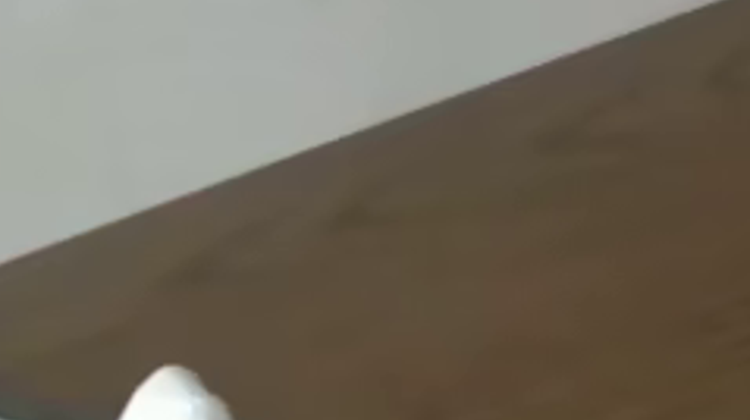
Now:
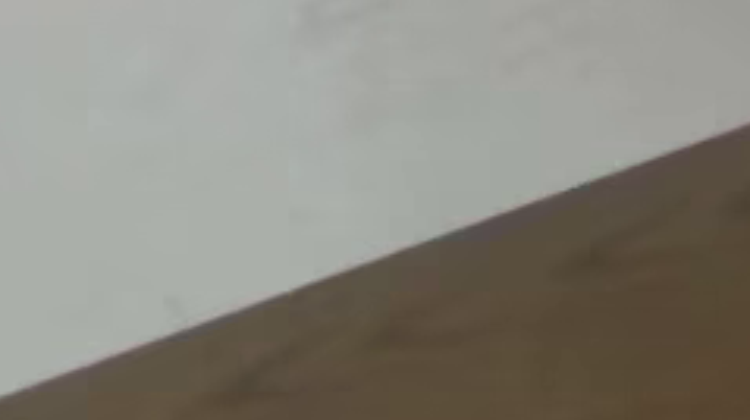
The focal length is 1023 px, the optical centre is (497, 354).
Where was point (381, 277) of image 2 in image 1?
[341, 156]
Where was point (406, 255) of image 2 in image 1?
[367, 134]
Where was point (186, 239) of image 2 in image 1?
[134, 116]
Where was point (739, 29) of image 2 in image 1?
out of view
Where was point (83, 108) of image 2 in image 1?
out of view
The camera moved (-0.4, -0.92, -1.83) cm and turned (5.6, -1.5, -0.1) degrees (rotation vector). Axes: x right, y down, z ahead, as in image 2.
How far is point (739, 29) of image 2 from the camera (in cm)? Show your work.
Same point in image 1: out of view, so can't triangulate
Depth ≈ 63.3 cm
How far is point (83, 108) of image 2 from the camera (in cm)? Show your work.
Same point in image 1: out of view, so can't triangulate
Depth ≈ 55.9 cm
